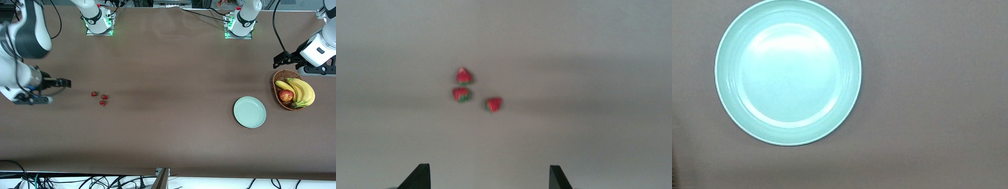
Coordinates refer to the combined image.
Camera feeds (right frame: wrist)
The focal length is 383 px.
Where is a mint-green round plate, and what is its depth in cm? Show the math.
Pixel: (789, 70)
Endpoints: (714, 71), (861, 71)
Size in pixels = 861 - 714 = 147 px
Real size ≈ 19.8 cm
Distance from the camera = focal length * real size / size in pixels = 383 * 19.8 / 147 = 51.6 cm
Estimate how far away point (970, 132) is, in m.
0.552
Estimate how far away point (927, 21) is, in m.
0.525
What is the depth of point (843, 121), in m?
0.548
